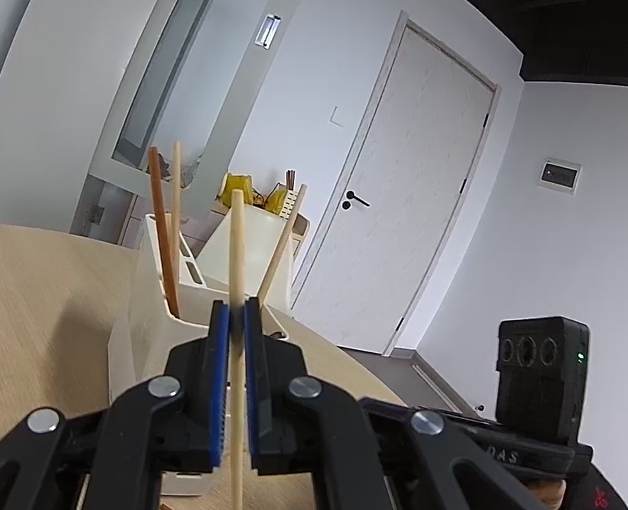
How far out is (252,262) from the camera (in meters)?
1.437

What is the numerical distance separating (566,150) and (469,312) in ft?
4.687

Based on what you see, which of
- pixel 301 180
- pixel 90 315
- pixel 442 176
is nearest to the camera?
pixel 90 315

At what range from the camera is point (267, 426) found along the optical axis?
7.4cm

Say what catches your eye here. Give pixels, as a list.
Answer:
- pale bamboo chopstick (238, 239)
- cream utensil holder (147, 302)

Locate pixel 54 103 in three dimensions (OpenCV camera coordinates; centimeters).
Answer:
(-75.8, -44.7, 89.0)

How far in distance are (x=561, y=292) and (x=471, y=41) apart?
6.227 feet

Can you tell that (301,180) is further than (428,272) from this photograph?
No

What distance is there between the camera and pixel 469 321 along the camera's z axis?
9.270 ft

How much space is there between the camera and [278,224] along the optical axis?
1530mm

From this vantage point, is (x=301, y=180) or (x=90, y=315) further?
(x=301, y=180)

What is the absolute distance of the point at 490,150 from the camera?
2806 millimetres

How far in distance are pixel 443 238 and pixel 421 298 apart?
499 millimetres

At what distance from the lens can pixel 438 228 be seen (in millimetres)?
2828

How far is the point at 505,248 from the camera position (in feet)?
8.873

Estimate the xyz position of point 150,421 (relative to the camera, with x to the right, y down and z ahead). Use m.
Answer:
(-0.031, 0.034, 0.066)

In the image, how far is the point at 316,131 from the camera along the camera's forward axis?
2.210 meters

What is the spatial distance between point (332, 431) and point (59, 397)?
1.093 ft
